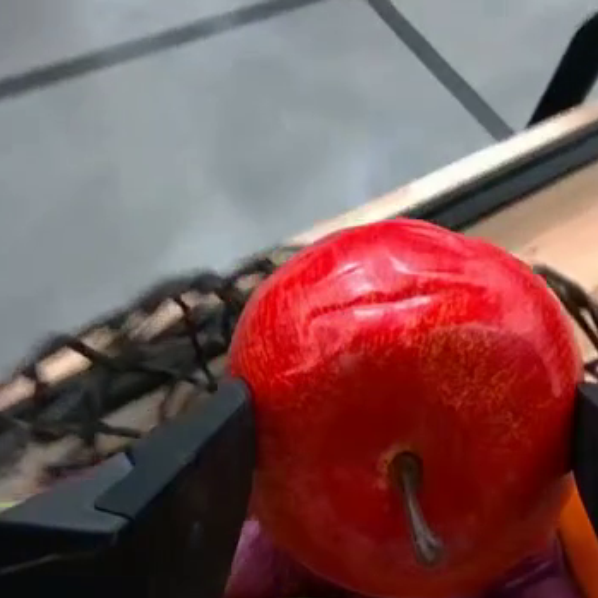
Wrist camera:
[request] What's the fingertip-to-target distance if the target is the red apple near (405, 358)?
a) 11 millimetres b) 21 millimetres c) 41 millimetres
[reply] b
